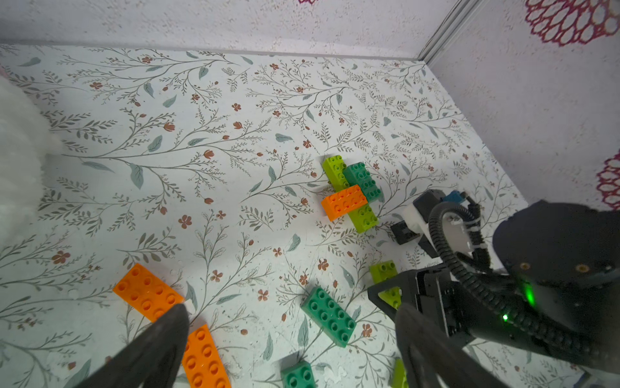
Q1. If a detector's box slid from the lime green brick near 365,220 onto the orange brick near 140,288 by mistake, did it slide right or left?
A1. Left.

Q2. Supposing the image were spun a quarter turn four times, would the lime green brick near 365,220 lie to the right or left of the orange brick near 140,288?
A2. Right.

Q3. After turning this image 90 degrees to the left, is the floral table cover near 186,179 in the bottom or top half?
A3. Bottom.

Q4. If the two objects were actually the same size, which would look smaller in the image, the orange brick near 140,288 or the lime green brick near 365,220?
A4. The lime green brick.

Q5. For the lime green brick near 365,220 and the orange brick near 140,288 to be equally far from the camera by moving only the lime green brick near 365,220, should the lime green brick near 365,220 go away from the camera or toward the camera?
A5. Toward the camera.

Q6. Would the floral table cover near 186,179 sit on the left once the photo is rotated through 180 degrees?
A6. No.

